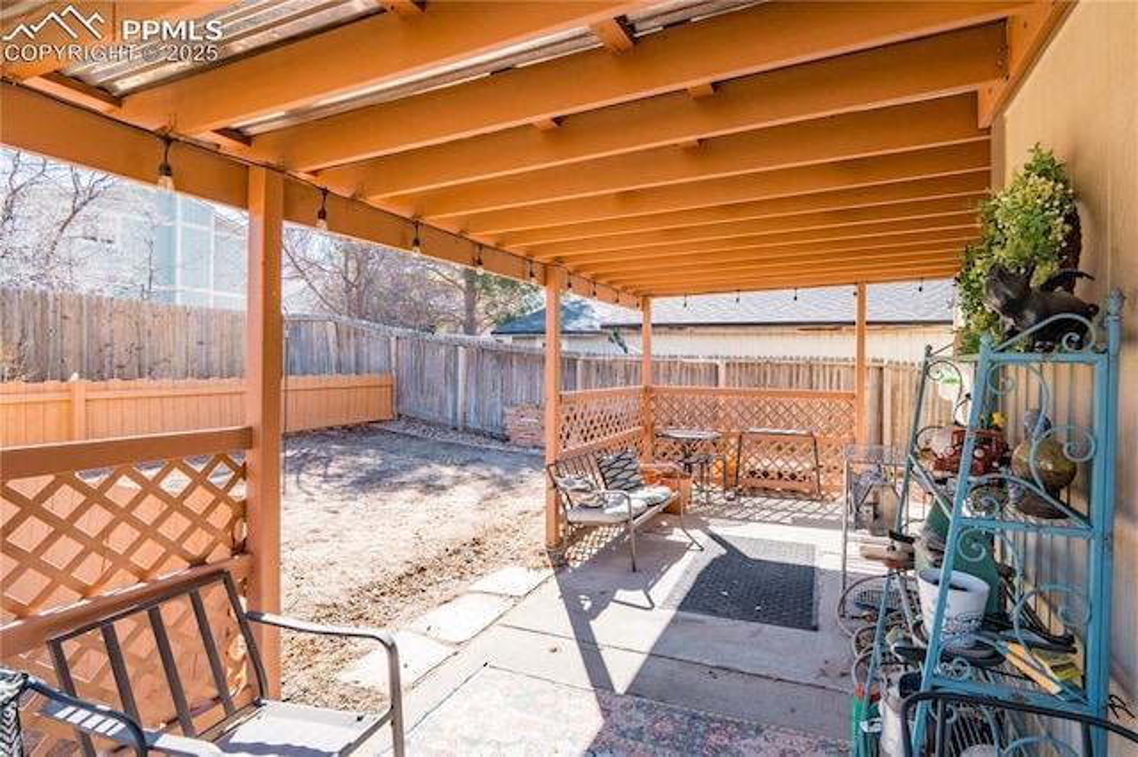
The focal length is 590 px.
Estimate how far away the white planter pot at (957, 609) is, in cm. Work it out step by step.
Endpoints: (952, 570), (953, 649)
True span ~ 20.3 cm
Span in the image = sqrt((953 - 952)**2 + (649 - 570)**2) = 79 px
Depth = focal length * true span / span in the image = 590 * 20.3 / 79 = 151.6 cm
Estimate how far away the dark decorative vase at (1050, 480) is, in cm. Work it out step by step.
Endpoints: (1046, 436), (1046, 519)
True span ~ 20.3 cm
Span in the image = 519 - 436 = 83 px
Depth = focal length * true span / span in the image = 590 * 20.3 / 83 = 144.3 cm
